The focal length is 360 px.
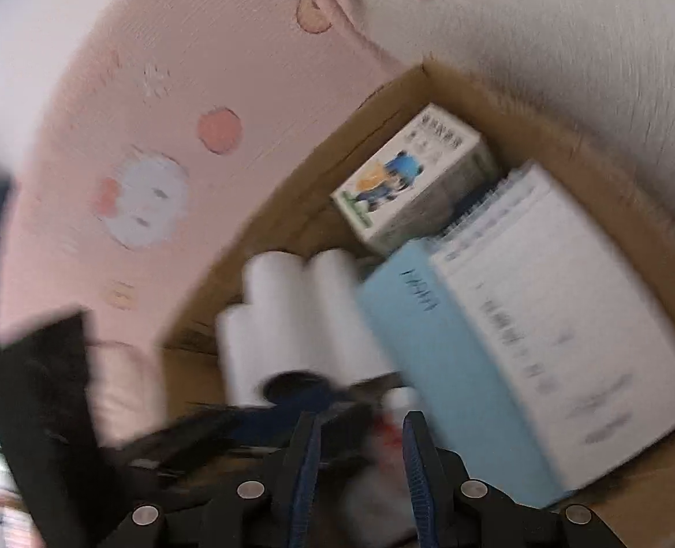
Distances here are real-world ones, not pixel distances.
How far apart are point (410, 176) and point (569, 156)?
0.085m

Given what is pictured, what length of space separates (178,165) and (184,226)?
108 millimetres

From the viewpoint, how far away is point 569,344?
0.386 ft

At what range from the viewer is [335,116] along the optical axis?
50.9cm

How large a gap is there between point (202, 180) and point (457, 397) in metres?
0.517

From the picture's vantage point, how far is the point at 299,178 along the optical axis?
0.726ft

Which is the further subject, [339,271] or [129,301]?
[129,301]

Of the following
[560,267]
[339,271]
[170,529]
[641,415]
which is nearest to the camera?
[170,529]

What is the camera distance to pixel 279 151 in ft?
1.749

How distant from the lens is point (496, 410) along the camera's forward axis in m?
0.139

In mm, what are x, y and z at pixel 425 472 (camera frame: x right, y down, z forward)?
(22, 50, 78)

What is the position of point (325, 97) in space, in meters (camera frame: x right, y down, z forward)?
(-0.020, -0.267, 0.488)

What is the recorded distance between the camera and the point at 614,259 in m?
0.109

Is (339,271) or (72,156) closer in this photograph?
(339,271)

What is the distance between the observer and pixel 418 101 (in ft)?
0.647

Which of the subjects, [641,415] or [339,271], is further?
[339,271]

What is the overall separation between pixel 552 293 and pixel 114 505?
7.71 inches

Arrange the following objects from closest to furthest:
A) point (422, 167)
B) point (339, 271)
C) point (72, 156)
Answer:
1. point (422, 167)
2. point (339, 271)
3. point (72, 156)

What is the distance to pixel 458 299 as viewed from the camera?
0.523 feet

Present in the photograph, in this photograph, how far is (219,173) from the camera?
0.538 metres

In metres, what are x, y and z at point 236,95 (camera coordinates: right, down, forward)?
(-0.151, -0.272, 0.471)

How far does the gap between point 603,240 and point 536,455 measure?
96 millimetres

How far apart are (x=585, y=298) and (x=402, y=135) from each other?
0.133m
